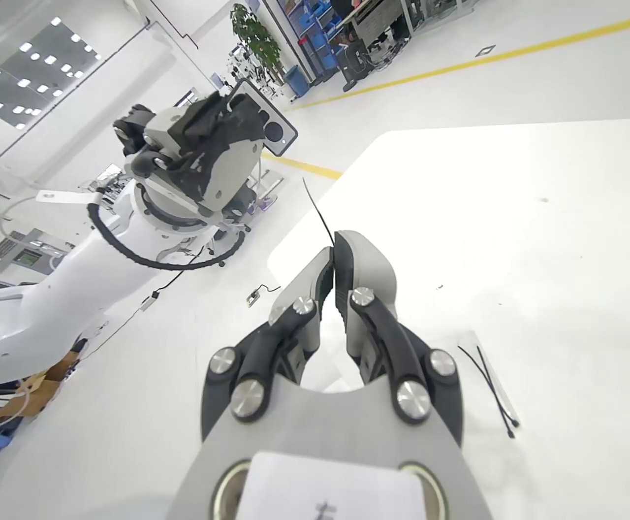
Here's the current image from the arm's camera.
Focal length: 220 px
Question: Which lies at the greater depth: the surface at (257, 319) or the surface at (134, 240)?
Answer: surface at (257, 319)

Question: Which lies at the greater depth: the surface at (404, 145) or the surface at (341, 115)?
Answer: surface at (341, 115)

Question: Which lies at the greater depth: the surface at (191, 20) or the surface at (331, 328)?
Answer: surface at (191, 20)

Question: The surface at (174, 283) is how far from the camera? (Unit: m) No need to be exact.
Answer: 2.9

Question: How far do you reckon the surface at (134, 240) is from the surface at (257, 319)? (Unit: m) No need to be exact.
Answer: 1.5

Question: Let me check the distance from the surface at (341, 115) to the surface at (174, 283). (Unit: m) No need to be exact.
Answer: 3.2

